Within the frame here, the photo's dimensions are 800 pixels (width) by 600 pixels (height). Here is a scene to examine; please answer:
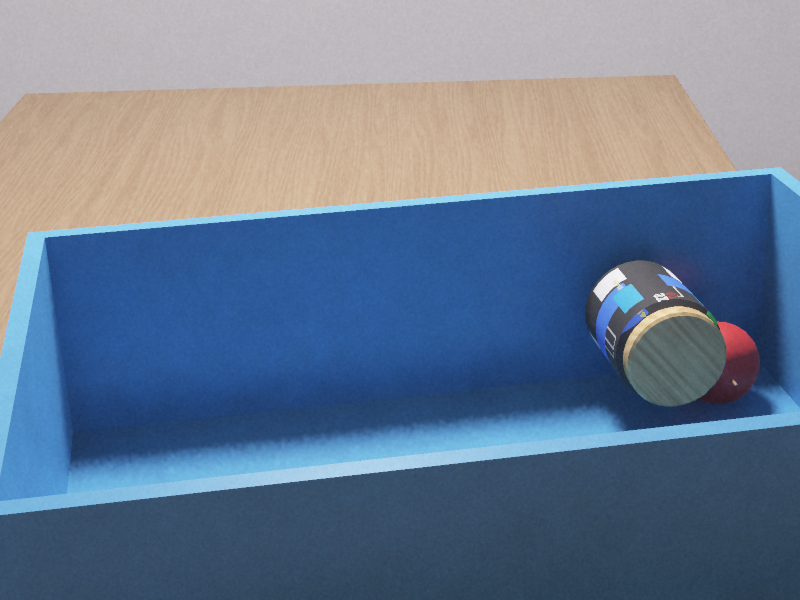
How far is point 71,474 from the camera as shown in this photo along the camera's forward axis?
1056 mm

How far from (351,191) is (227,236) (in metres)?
0.561

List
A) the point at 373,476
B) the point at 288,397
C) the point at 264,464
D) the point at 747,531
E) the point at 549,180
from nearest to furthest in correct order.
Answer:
the point at 373,476 → the point at 747,531 → the point at 264,464 → the point at 288,397 → the point at 549,180

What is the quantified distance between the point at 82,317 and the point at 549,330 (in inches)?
14.75

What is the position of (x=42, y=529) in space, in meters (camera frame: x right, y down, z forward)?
(-0.181, 0.116, 0.706)

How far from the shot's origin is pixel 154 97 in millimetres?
2012

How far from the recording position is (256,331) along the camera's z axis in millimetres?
1107

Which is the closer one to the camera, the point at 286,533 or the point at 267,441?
the point at 286,533

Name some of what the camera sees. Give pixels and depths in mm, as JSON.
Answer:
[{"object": "jar", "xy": [655, 333], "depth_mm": 1013}]

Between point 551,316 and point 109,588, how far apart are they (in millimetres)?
518

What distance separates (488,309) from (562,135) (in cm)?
70.4

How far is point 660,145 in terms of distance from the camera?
173.9cm

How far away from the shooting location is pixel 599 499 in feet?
2.476

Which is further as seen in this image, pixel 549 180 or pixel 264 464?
pixel 549 180

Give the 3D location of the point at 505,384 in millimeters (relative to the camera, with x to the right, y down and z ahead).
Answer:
(88, 70, 1163)

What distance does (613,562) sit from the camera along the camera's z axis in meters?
0.773

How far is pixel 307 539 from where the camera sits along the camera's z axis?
735 millimetres

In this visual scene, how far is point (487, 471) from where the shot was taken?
736 millimetres
